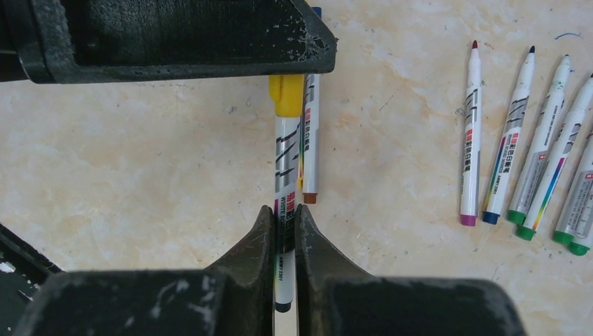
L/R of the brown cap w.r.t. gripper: Right.
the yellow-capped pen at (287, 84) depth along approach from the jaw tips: 0.031m.
